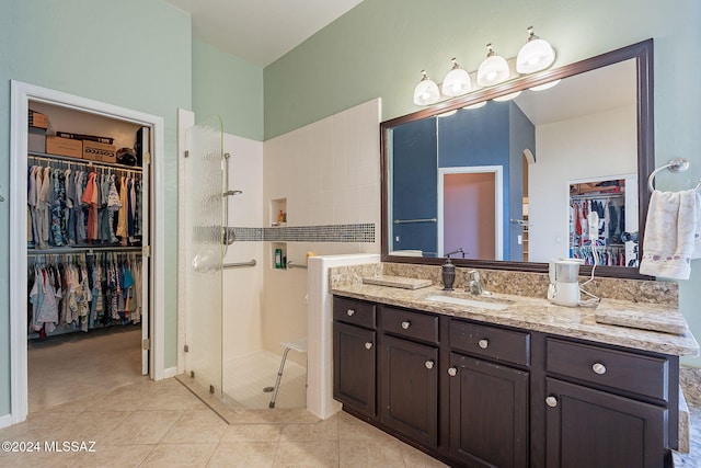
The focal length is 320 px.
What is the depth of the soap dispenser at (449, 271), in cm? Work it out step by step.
Opposite edges: (447, 256), (447, 290)
Actual span ~ 20.7 cm
Span in pixels = 290 - 256 = 34 px
Distance from the camera = focal length * actual span / span in pixels = 320 * 20.7 / 34 = 194.8 cm
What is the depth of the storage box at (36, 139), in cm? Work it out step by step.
Opposite edges: (37, 128), (37, 153)
Actual span ~ 26.4 cm
Span in pixels = 153 - 128 = 25 px
Distance from the camera = focal length * actual span / span in pixels = 320 * 26.4 / 25 = 337.9 cm
